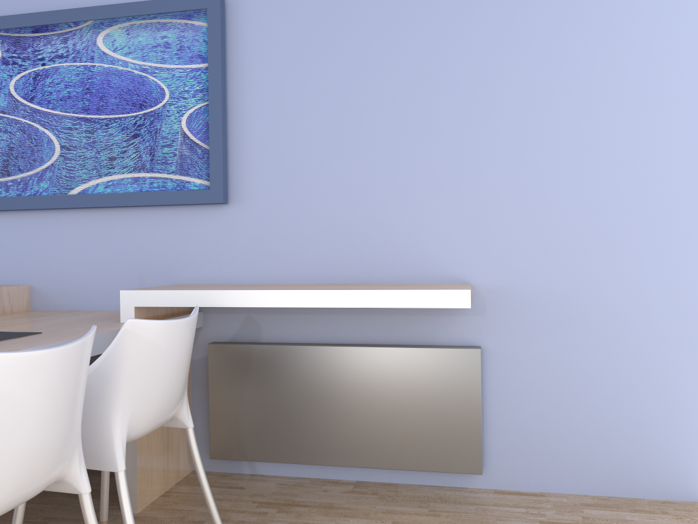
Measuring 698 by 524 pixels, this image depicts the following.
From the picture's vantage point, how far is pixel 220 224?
2.69 metres

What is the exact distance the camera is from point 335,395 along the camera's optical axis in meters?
2.51

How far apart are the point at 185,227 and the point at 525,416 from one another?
1667 millimetres

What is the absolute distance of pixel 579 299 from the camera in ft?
7.84

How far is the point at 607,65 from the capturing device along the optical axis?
2357mm

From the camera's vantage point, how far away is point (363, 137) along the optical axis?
8.38 feet

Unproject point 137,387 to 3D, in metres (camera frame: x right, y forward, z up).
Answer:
(-0.61, 1.74, -0.36)

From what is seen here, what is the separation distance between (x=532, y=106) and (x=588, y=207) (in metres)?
0.46

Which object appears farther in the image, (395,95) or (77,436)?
(395,95)

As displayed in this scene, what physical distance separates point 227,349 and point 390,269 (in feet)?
2.57

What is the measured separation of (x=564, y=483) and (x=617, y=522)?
0.93ft

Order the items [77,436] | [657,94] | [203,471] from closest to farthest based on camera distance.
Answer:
[77,436] → [203,471] → [657,94]

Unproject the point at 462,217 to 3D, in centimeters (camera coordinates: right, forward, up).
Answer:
(46, 248, 18)

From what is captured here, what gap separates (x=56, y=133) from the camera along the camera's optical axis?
9.07ft

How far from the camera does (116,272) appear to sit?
2791 millimetres

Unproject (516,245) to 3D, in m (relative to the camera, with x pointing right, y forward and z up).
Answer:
(0.67, 2.43, 0.06)

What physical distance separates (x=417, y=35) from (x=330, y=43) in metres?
0.37

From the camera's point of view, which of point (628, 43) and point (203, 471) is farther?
point (628, 43)

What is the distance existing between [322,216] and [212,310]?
65 centimetres

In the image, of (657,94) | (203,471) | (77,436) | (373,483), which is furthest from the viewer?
(373,483)

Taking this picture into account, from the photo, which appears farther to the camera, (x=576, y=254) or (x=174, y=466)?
(x=174, y=466)

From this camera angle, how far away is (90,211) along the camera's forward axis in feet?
9.23

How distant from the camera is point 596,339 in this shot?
238cm
